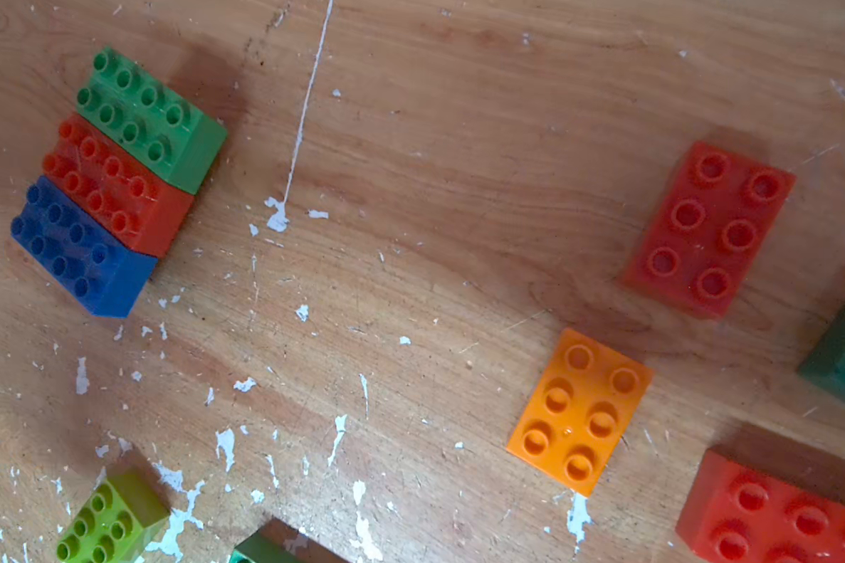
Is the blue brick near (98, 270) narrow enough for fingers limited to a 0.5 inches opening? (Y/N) N.
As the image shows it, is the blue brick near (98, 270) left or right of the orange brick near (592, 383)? Left.
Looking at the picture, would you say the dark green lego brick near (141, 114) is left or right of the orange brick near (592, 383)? Left.
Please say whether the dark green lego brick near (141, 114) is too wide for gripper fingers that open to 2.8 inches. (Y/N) N.
